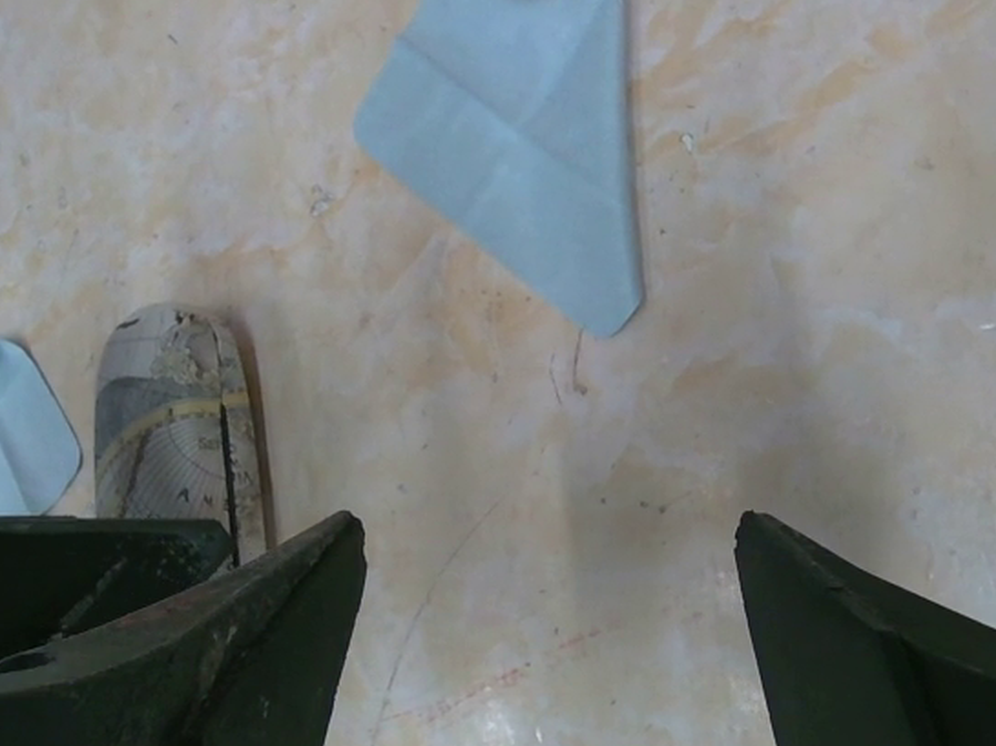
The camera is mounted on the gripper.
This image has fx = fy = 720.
> left/right distance from the fingertips to the thin light blue cleaning cloth at (x=497, y=104)
Left: 2.1 centimetres
> How far ahead along the tool axis is the thin light blue cleaning cloth at (x=497, y=104) from the TCP?
15.2 centimetres
